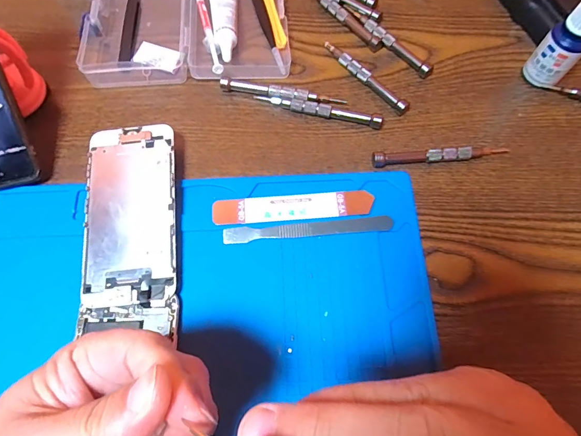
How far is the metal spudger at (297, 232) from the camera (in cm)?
26.6
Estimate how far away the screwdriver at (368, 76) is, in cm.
31.2
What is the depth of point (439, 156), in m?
0.28
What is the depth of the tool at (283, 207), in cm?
27.2
